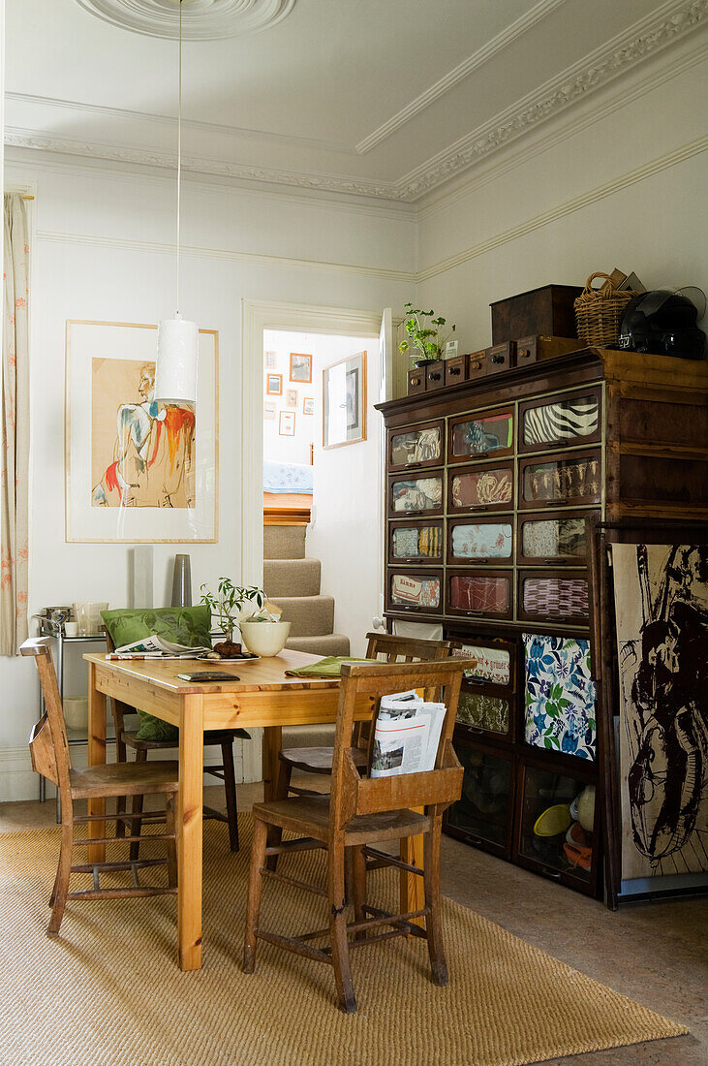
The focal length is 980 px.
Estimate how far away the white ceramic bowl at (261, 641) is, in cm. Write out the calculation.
Opposite edges: (239, 627), (290, 627)
Physical span ≈ 19.3 cm
Apparent span = 290 - 239 = 51 px
Distance from the camera = focal length * physical span / apparent span = 980 * 19.3 / 51 = 370.9 cm
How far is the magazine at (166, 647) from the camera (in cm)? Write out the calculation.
Opposite edges: (113, 651), (210, 650)
Physical span ≈ 38.2 cm
Apparent span = sqrt((210 - 113)^2 + (651 - 650)^2) = 97 px
Distance from the camera = focal length * physical span / apparent span = 980 * 38.2 / 97 = 385.9 cm
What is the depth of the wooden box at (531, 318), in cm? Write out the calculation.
Opposite edges: (491, 317), (575, 310)
Physical span ≈ 36.0 cm
Apparent span = sqrt((575 - 491)^2 + (317 - 310)^2) = 84 px
Distance from the camera = focal length * physical span / apparent span = 980 * 36.0 / 84 = 420.0 cm
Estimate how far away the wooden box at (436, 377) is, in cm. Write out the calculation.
Opposite edges: (435, 361), (435, 389)
Physical span ≈ 13.3 cm
Apparent span = 389 - 361 = 28 px
Distance from the camera = focal length * physical span / apparent span = 980 * 13.3 / 28 = 465.5 cm
